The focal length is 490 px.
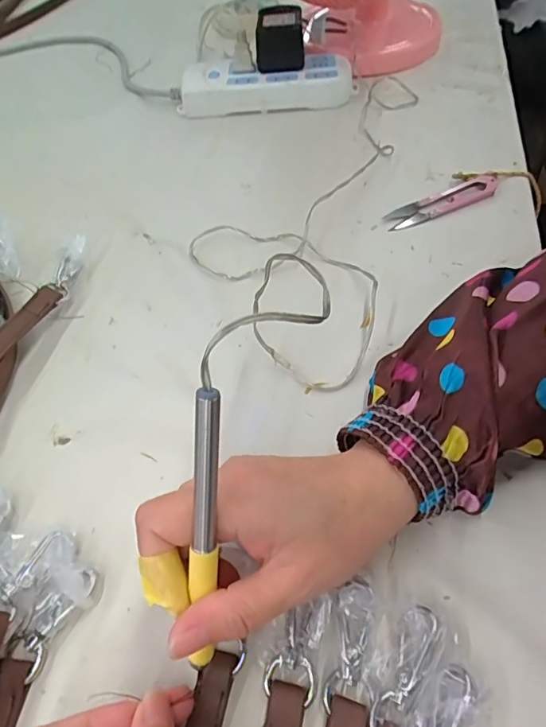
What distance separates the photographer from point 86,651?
9.25 inches

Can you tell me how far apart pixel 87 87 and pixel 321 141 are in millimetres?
310

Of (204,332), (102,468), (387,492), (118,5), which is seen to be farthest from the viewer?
(118,5)

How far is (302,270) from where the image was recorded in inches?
15.14

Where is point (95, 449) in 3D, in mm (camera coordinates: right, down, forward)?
(-108, 52, 298)

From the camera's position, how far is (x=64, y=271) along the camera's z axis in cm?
38.2

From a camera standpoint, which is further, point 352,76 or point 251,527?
point 352,76

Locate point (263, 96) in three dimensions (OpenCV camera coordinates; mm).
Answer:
(-10, -287, 523)

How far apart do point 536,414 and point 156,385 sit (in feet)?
0.734

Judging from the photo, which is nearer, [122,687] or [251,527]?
[251,527]

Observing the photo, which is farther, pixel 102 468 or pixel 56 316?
pixel 56 316

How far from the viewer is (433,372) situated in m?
0.246

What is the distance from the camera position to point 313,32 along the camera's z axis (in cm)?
57.0

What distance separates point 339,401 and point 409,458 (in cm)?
8.9

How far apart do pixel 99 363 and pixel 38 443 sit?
67mm

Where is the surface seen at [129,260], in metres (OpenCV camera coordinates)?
(-0.118, -0.085, 0.400)

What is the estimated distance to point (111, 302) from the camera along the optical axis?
372mm

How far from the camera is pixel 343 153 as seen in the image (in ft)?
1.613

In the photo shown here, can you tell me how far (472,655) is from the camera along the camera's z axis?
22.0cm

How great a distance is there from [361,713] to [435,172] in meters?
0.412

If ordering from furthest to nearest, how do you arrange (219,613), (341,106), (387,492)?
(341,106) → (387,492) → (219,613)

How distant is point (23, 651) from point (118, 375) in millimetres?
163

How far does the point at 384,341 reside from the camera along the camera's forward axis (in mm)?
330
